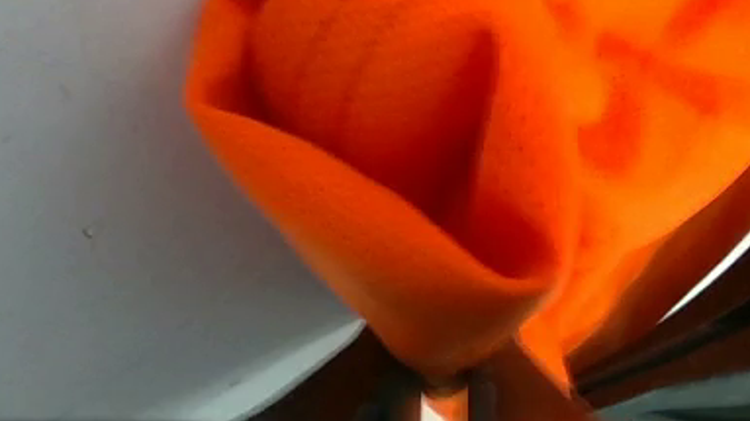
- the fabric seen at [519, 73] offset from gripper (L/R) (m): 0.011 to the right
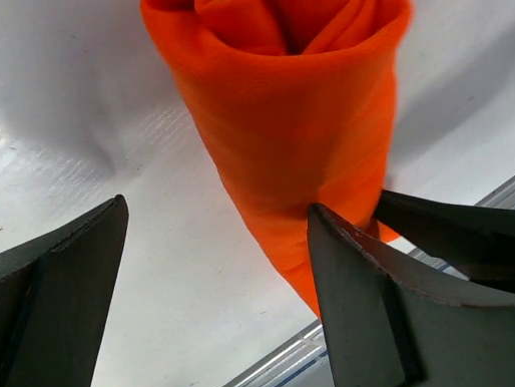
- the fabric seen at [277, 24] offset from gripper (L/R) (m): 0.017 to the right
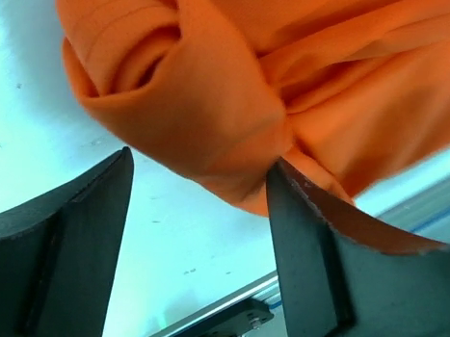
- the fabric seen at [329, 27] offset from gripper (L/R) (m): 0.050 to the right
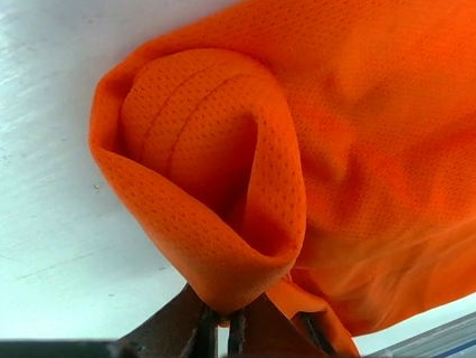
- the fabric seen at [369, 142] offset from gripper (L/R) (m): 0.040 to the right
